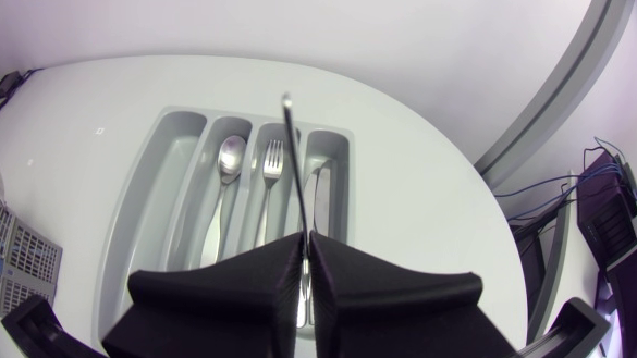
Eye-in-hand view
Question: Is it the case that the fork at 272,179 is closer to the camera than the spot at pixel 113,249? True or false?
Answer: False

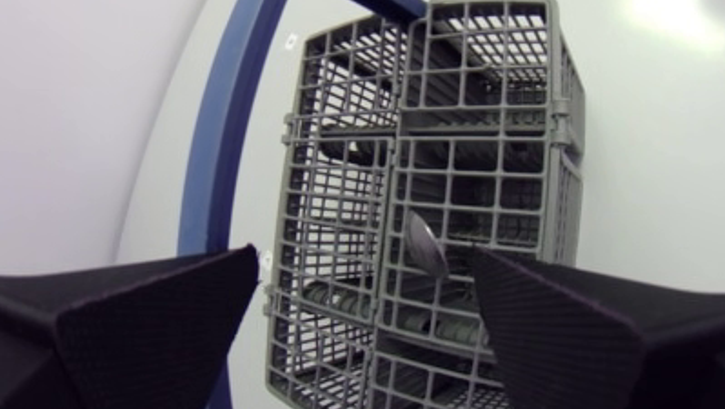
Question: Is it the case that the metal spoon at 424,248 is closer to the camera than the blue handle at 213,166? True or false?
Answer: False

